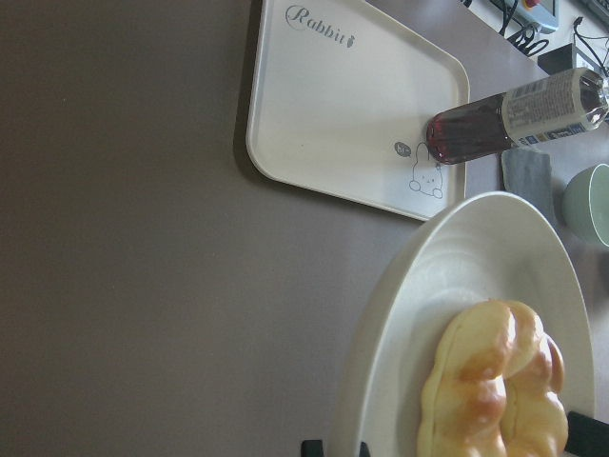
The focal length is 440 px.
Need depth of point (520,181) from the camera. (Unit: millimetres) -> 651 mm.
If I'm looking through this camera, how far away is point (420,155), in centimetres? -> 53 cm.
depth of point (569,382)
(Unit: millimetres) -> 246 mm.
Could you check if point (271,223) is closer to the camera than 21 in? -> Yes.
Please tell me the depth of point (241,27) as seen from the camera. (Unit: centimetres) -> 40 cm.
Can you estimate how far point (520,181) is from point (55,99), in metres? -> 0.60 m.
